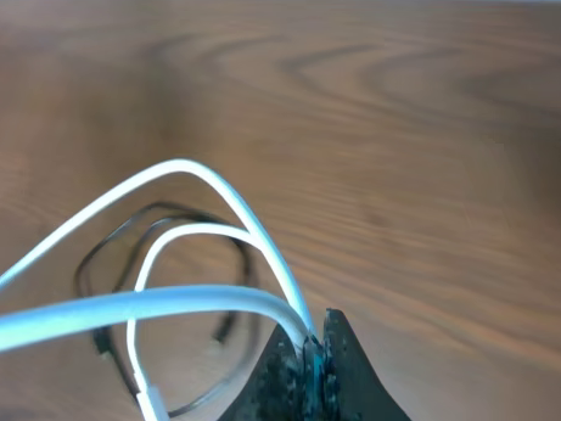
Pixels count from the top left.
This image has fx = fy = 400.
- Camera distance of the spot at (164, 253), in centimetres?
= 43.5
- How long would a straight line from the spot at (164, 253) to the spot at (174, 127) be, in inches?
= 5.9
